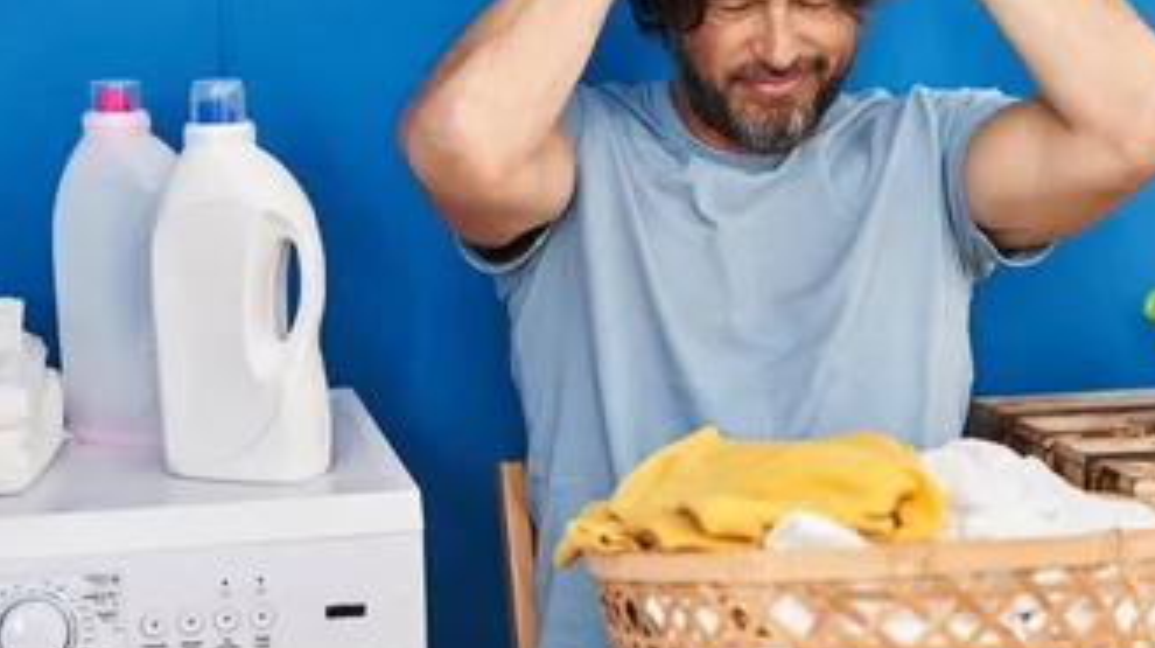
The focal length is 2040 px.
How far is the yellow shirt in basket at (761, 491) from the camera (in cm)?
141.1
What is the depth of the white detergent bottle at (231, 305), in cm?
170.2
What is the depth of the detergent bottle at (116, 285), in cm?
184.6
